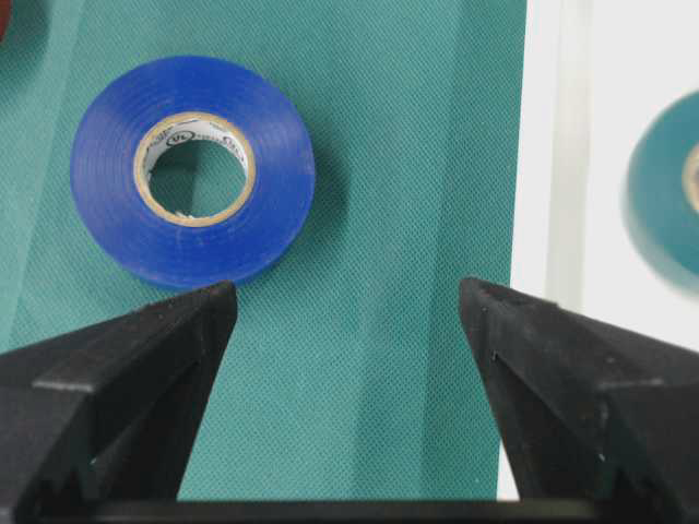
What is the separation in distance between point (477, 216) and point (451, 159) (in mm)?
22

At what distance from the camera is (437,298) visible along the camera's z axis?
0.241 m

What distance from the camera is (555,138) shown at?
0.257 m

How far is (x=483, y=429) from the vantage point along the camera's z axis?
0.236m

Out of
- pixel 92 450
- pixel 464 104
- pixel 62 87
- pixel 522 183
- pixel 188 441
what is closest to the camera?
pixel 92 450

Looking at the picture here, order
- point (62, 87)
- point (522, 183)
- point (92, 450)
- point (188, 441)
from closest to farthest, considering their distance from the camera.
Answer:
point (92, 450), point (188, 441), point (522, 183), point (62, 87)

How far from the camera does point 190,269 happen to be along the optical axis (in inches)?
8.34

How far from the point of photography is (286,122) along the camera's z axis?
22.4 centimetres

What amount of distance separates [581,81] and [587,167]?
0.109 feet

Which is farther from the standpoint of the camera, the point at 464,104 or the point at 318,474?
the point at 464,104

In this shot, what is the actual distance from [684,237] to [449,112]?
3.60 inches

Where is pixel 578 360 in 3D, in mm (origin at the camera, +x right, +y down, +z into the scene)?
(32, 12, 97)

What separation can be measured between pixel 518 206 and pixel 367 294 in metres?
0.058

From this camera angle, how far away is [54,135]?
0.758 feet

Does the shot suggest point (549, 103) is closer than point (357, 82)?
Yes

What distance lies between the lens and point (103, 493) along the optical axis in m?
0.114

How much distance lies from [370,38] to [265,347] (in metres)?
0.116

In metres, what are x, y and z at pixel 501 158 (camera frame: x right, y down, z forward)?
(0.056, -0.040, 0.253)

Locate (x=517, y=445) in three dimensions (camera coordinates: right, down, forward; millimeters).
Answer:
(30, 30, 123)

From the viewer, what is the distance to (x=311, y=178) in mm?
222

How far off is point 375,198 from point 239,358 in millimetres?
71

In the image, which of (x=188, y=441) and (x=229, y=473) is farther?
(x=229, y=473)

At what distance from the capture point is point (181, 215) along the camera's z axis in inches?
8.45
